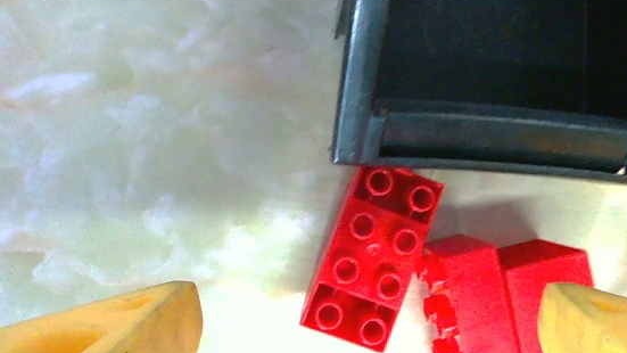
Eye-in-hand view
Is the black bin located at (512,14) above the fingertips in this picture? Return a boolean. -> true
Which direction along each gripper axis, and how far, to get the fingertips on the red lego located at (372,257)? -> 0.1cm to the right, 4.0cm down, 4.7cm forward
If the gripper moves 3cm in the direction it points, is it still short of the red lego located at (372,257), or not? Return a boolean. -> true
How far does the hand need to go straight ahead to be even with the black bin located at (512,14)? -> about 12.5cm
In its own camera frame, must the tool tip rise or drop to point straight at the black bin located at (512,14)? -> up
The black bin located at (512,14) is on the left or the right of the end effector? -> right
